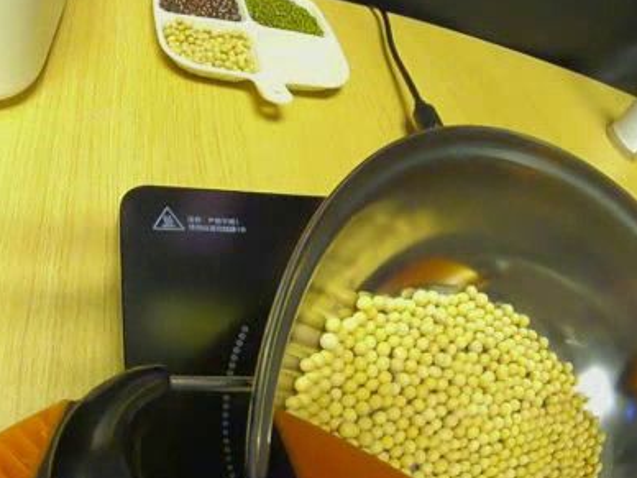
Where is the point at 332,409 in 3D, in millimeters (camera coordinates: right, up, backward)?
(8, -71, -185)

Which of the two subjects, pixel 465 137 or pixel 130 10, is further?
pixel 130 10

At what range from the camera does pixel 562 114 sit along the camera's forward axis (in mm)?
544

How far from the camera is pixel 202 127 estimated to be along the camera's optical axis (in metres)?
0.297

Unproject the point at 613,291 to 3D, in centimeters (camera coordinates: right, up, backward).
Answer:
(16.3, -3.4, -25.2)

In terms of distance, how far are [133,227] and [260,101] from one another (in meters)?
0.157

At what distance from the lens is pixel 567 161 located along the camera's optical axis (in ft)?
0.723

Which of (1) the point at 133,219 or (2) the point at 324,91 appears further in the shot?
(2) the point at 324,91

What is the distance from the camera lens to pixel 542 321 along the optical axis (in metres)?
0.265

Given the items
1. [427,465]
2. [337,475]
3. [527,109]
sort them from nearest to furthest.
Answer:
1. [337,475]
2. [427,465]
3. [527,109]

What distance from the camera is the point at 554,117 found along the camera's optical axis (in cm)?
52.8

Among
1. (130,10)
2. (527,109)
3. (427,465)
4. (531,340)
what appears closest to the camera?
(427,465)

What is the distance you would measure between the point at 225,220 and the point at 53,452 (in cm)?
15.3

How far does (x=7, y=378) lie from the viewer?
17.5cm

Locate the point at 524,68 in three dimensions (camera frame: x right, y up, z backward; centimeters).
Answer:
(26.5, 22.2, -58.0)

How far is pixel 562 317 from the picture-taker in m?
0.264

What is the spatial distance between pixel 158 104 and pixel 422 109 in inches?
7.78

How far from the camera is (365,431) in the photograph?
18.8cm

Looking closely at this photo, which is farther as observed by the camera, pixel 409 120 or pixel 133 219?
pixel 409 120

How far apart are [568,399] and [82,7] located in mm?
433

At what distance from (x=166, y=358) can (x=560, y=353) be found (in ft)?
0.688

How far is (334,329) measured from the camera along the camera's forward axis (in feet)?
0.658

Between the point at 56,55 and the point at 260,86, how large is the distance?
0.448 ft
